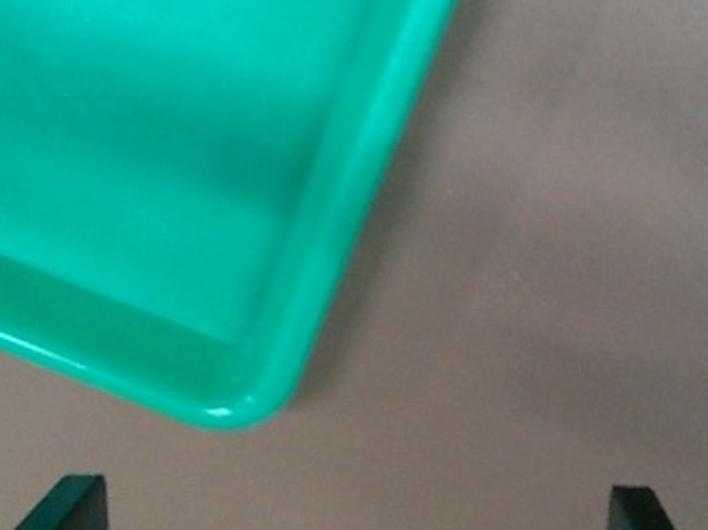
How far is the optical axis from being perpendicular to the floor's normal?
64 deg
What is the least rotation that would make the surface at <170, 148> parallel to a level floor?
0 deg
